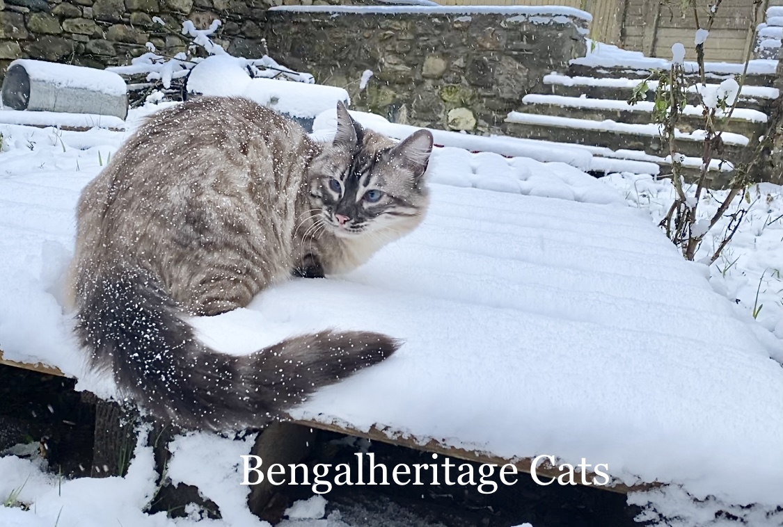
Width-wise, the cat at <229, 250> comes in at 41.0 cm.
The depth of the cat at <229, 250> is 77.9 cm.
